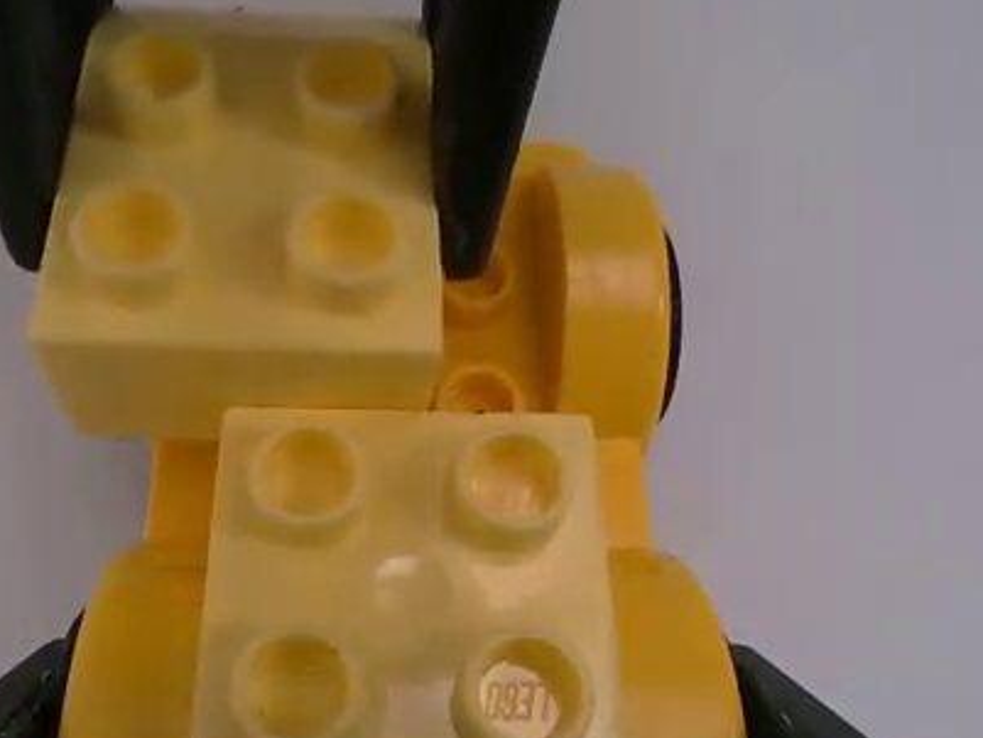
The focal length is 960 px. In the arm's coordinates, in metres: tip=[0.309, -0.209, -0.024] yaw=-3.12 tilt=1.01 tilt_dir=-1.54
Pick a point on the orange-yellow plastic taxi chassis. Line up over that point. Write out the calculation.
Orange-yellow plastic taxi chassis: at (145, 736)
Where the gripper would land: (391, 699)
Error right in the image ≈ -0.019 m
Error up in the image ≈ -0.007 m
Image right, in the arm's axes = (cos(yaw), sin(yaw)) = (cos(-3.12), sin(-3.12)) = (-1.000, -0.022)
Image up, in the arm's axes = (-sin(yaw), cos(yaw)) = (0.022, -1.000)
Move = error right · image right + error up · image up = -0.019 · (-1.000, -0.022) + (-0.007) · (0.022, -1.000) = (0.019, 0.007) m
New position = tip + move = (0.309, -0.209) + (0.019, 0.007) = (0.328, -0.202) m
Length of the move = √(0.019² + 0.007²) = 0.02025 m
Already lined up (within 0.02 m)? 0.02025 ≥ 0.02, so no
